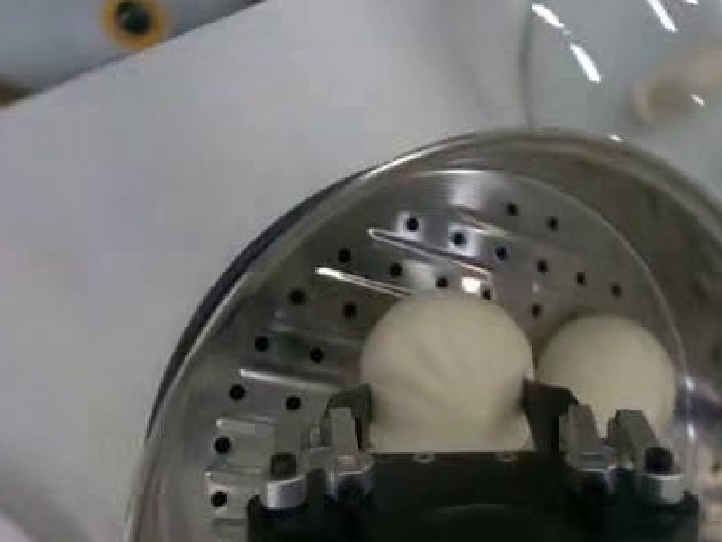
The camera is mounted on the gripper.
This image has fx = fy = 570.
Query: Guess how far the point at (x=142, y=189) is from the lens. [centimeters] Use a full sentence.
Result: In camera coordinates, the point at (x=142, y=189) has a depth of 38.0 cm.
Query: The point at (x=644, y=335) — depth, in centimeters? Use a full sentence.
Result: In camera coordinates, the point at (x=644, y=335) has a depth of 26.6 cm.
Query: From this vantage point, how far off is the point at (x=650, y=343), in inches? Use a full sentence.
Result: Looking through the camera, the point at (x=650, y=343) is about 10.4 in away.
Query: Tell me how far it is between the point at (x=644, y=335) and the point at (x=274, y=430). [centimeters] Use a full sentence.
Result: distance from the point at (x=644, y=335) to the point at (x=274, y=430) is roughly 18.3 cm
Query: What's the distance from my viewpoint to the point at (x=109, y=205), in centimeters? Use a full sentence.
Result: The camera is separated from the point at (x=109, y=205) by 37.6 cm.
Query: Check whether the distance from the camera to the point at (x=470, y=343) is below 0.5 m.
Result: yes
